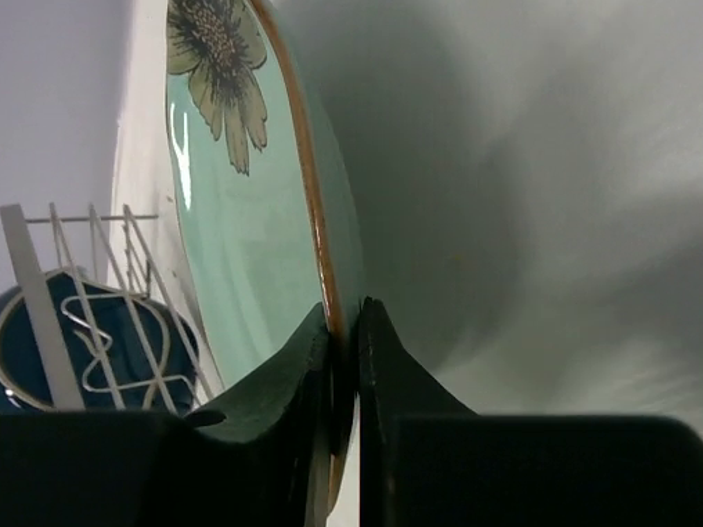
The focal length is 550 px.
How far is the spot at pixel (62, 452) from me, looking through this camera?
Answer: 3.4 cm
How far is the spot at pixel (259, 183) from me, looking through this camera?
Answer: 19.2 cm
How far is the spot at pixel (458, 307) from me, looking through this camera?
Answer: 17.7 cm
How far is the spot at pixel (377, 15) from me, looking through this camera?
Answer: 18.0 cm
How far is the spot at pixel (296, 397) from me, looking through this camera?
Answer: 8.4 cm
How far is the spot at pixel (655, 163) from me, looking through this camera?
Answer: 11.4 cm
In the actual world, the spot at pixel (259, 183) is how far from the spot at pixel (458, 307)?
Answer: 8.1 cm
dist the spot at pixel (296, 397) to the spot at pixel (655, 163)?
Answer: 9.0 cm
